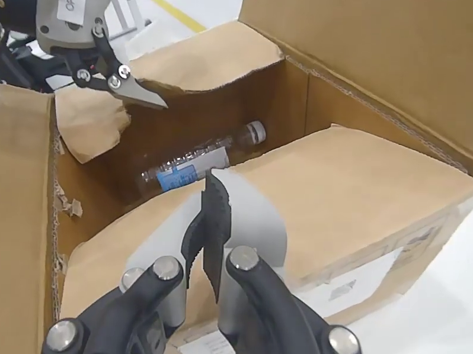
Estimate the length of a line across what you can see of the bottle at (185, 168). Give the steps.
Actual span ≈ 17.9 cm
Opposite edges: (140, 189), (265, 132)
Span in pixels = √((265 − 140)² + (189 − 132)²) = 137 px
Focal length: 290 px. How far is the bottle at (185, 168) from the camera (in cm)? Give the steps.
Depth = focal length × actual span ÷ span in pixels = 290 × 17.9 ÷ 137 = 37.9 cm
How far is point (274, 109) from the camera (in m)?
0.335
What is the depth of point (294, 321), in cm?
7.0
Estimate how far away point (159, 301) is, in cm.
7.8
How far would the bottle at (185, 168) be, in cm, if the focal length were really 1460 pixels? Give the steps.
Depth = focal length × actual span ÷ span in pixels = 1460 × 17.9 ÷ 137 = 190.8 cm
